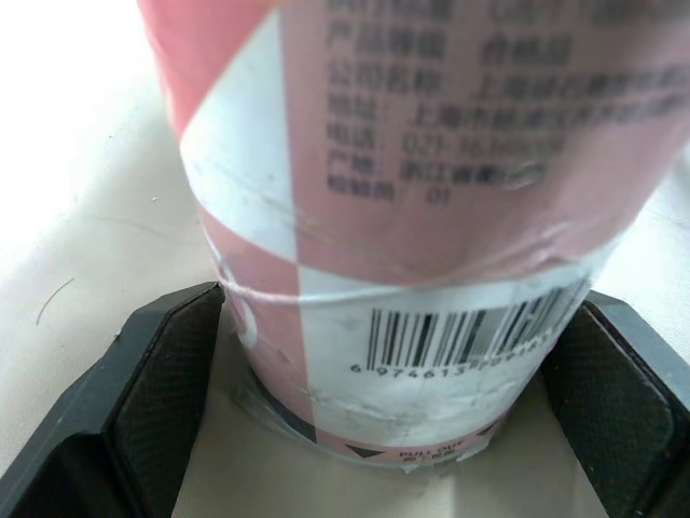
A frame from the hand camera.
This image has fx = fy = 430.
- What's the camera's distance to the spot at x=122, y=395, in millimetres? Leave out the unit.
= 57
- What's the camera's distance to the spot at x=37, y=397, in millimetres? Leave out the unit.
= 86
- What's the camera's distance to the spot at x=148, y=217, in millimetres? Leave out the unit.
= 121
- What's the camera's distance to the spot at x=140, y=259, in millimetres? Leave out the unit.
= 110
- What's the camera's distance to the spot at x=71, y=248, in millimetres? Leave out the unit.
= 113
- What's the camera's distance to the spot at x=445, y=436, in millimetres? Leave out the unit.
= 67
